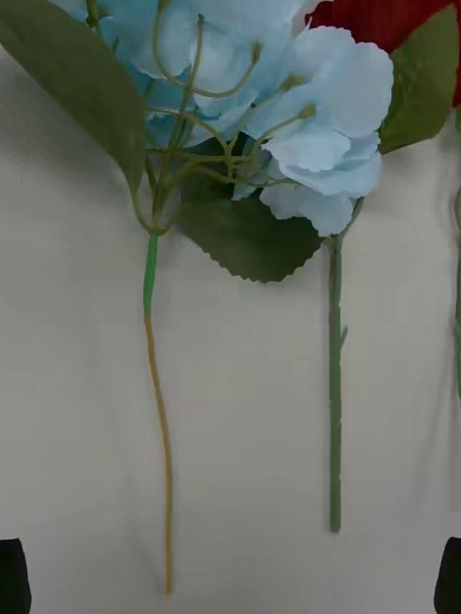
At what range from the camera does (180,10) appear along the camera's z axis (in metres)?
0.170

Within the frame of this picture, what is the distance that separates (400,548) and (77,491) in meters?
0.199

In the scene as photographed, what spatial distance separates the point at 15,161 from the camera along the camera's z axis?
208 mm

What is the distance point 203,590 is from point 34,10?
10.17 inches

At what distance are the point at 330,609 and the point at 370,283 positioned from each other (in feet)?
0.630

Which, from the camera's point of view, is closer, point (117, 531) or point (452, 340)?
point (117, 531)

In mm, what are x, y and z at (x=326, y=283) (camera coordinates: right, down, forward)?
(55, -13, 266)

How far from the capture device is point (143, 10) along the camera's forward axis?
170mm

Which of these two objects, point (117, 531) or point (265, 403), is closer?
point (117, 531)

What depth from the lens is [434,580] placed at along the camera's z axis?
289 millimetres

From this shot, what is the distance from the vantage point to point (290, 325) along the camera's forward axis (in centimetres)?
25.6

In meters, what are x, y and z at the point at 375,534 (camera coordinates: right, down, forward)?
(0.087, 0.138, 0.273)

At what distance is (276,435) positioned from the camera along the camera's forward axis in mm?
250

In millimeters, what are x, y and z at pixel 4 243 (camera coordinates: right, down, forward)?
(-99, -28, 205)

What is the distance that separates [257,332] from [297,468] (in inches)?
3.14

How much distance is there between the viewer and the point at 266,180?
22.2 centimetres

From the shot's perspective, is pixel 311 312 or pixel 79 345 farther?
pixel 311 312

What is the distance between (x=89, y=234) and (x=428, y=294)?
20.8cm

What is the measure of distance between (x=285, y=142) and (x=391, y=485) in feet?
0.698

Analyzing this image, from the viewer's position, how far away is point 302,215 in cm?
23.5

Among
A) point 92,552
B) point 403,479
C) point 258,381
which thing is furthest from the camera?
point 403,479

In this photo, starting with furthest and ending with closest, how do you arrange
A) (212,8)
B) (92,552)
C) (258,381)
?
(258,381) > (92,552) > (212,8)

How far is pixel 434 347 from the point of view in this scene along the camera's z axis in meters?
0.295
